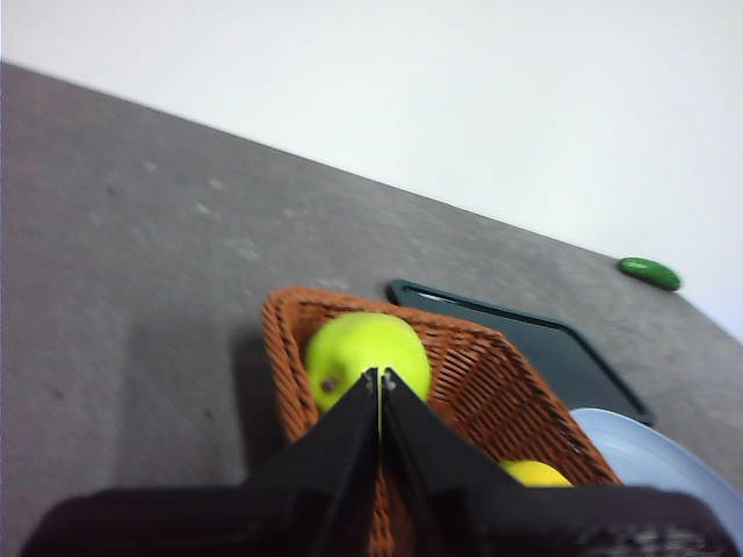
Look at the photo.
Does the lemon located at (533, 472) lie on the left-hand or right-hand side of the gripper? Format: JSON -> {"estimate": "right"}
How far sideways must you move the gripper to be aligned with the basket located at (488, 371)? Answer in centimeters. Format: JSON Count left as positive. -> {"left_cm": -7.8}
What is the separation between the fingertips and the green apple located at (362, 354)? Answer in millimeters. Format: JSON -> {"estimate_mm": 133}
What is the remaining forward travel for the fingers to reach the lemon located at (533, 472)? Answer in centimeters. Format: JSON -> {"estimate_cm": 9.9}
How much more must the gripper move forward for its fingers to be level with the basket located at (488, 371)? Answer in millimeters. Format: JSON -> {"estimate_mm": 218}
